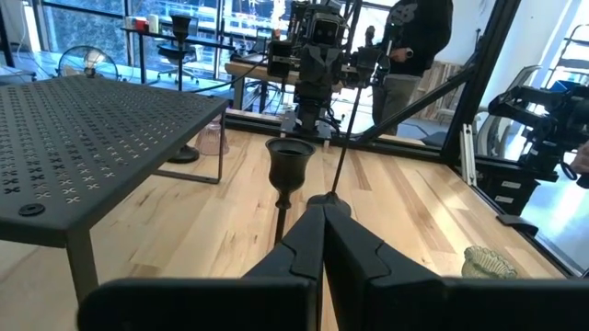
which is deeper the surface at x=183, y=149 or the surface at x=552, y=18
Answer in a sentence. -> Out of the surface at x=183, y=149 and the surface at x=552, y=18, the one further from the camera is the surface at x=552, y=18.
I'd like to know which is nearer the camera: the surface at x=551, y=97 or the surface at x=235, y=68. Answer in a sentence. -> Of the surface at x=551, y=97 and the surface at x=235, y=68, the one in front from the camera's view is the surface at x=551, y=97.
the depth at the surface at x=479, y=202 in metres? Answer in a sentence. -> Measured from the camera, the surface at x=479, y=202 is 0.586 m away.
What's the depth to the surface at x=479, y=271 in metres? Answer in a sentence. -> The range from the camera to the surface at x=479, y=271 is 0.244 m.
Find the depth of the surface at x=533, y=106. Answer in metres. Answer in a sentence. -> The estimated depth of the surface at x=533, y=106 from the camera is 0.852 m.
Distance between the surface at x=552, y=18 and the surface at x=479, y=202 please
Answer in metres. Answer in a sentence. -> As the crow flies, the surface at x=552, y=18 to the surface at x=479, y=202 is 3.149 m.
